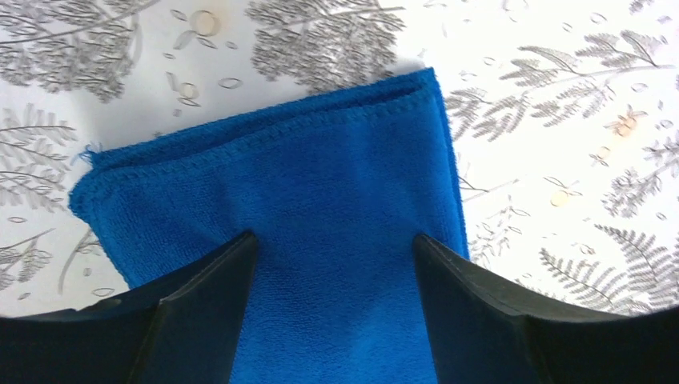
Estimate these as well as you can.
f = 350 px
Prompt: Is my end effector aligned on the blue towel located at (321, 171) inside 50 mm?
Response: Yes.

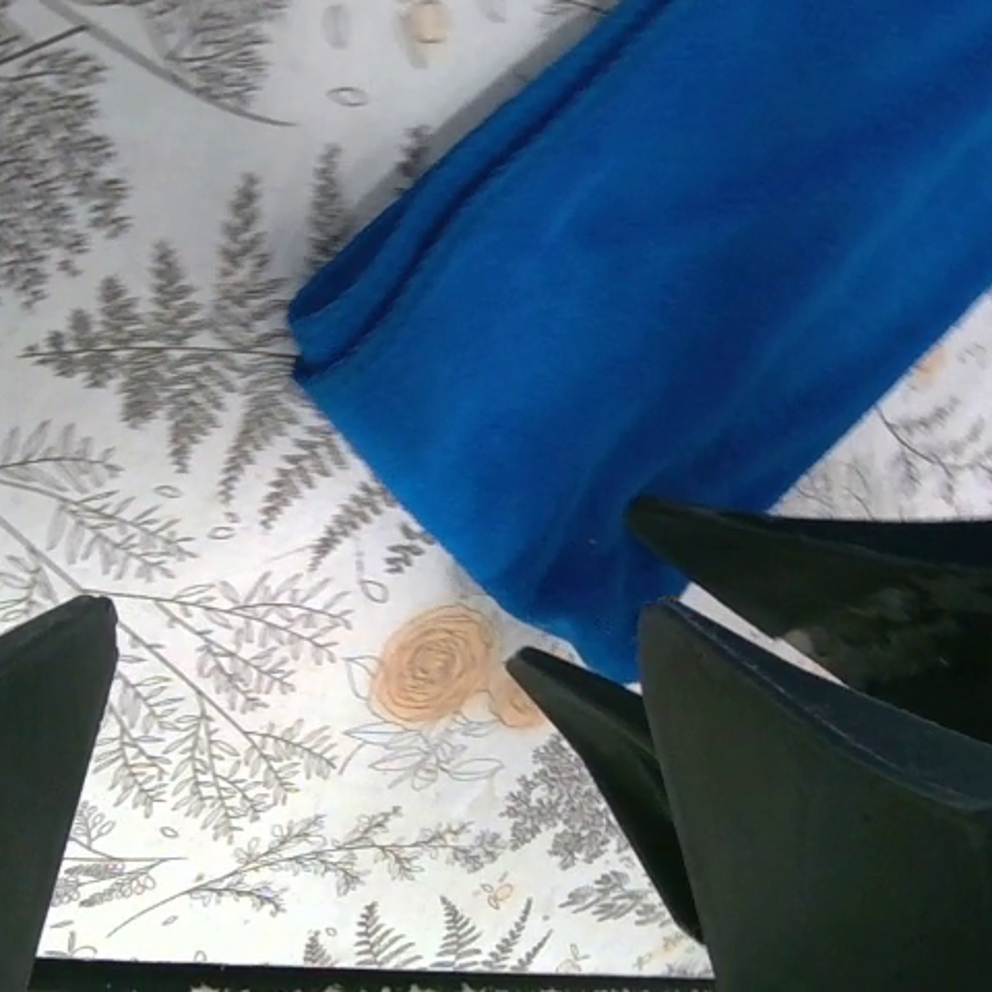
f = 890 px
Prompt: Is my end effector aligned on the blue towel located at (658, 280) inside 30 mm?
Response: No.

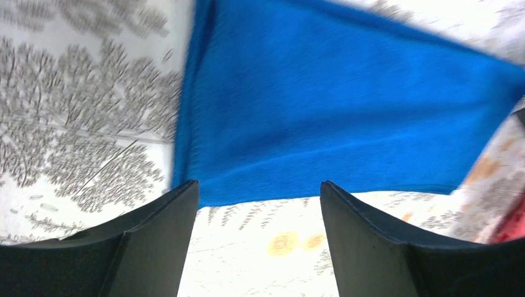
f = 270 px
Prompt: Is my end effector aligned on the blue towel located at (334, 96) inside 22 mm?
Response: No.

